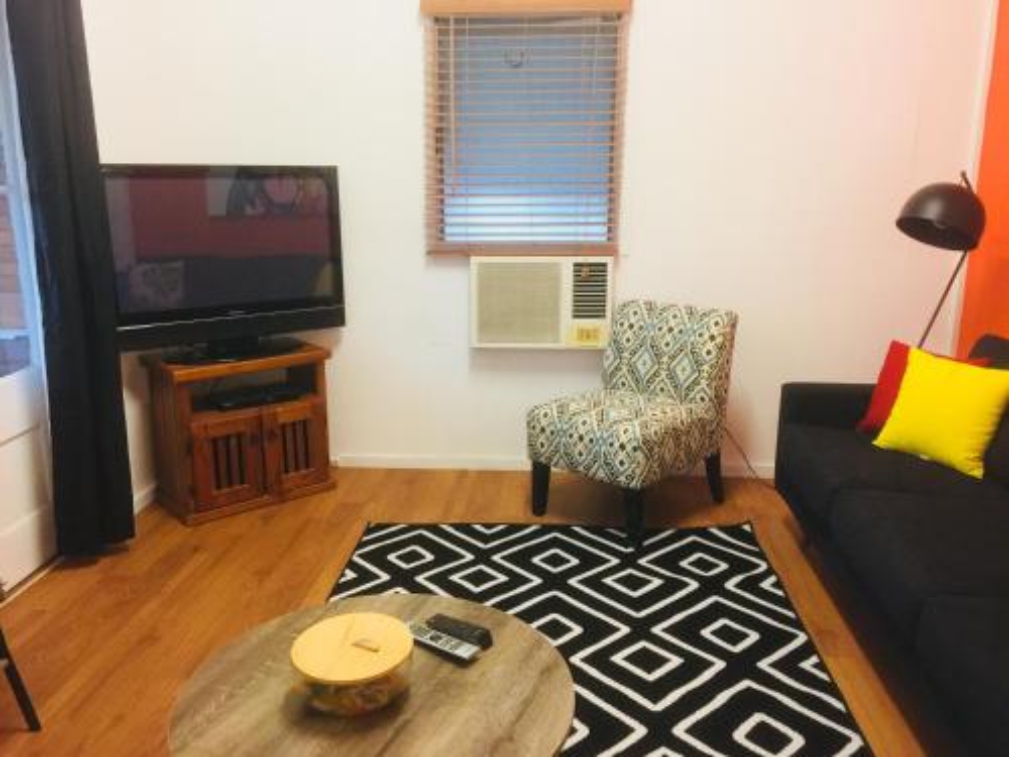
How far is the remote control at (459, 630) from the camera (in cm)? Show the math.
Edges: (429, 617), (492, 644)
True span parallel to the image plane ≈ 13.5 cm
Apparent span = √((492 − 429)² + (644 − 617)²) = 69 px
Focal length ≈ 800 px
Distance = focal length × true span / apparent span = 800 × 13.5 / 69 = 156.5 cm
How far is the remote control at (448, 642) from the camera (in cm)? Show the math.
Edges: (409, 627), (478, 657)
True span parallel to the image plane ≈ 14.5 cm
Apparent span = √((478 − 409)² + (657 − 627)²) = 75 px
Distance = focal length × true span / apparent span = 800 × 14.5 / 75 = 154.7 cm
